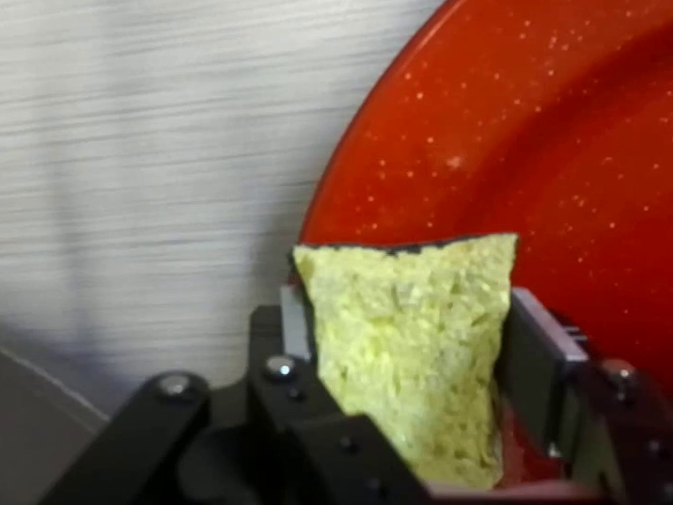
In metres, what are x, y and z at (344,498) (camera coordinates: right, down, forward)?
(0.001, 0.032, 0.089)

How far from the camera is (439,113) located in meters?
0.156

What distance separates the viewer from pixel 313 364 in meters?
0.141

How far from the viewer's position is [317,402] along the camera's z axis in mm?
117

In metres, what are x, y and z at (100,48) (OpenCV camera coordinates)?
(-0.065, -0.056, 0.186)

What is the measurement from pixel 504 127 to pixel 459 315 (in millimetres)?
43

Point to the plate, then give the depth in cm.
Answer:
[621,170], 17.4 cm

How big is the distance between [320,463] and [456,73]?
94 mm

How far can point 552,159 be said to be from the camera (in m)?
0.172

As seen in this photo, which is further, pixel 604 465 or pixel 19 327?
pixel 19 327

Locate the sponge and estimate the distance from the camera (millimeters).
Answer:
(410, 358), 154 millimeters

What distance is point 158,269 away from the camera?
0.658 feet

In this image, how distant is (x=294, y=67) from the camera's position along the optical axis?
183 mm

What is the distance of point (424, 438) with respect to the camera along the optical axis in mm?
154

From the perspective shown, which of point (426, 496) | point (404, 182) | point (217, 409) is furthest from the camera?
point (404, 182)

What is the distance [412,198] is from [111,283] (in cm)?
9.7

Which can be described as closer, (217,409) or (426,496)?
(426,496)

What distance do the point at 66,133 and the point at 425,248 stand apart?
109 mm

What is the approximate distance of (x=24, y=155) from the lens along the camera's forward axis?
0.640 feet
